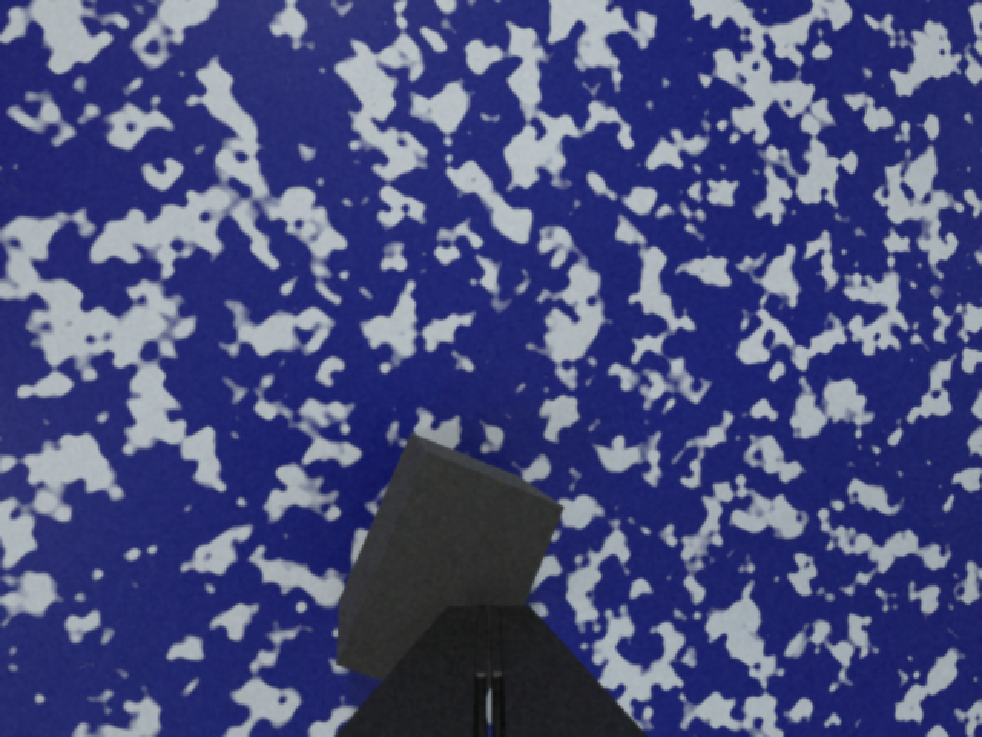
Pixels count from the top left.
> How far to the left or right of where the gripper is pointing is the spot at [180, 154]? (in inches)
left: 3
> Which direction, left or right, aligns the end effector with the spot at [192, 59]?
left
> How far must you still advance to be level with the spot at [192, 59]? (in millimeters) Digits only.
48
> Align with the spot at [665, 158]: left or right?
right
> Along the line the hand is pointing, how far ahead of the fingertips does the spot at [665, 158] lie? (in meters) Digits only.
0.07
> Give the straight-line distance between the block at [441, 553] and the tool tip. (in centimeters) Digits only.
2
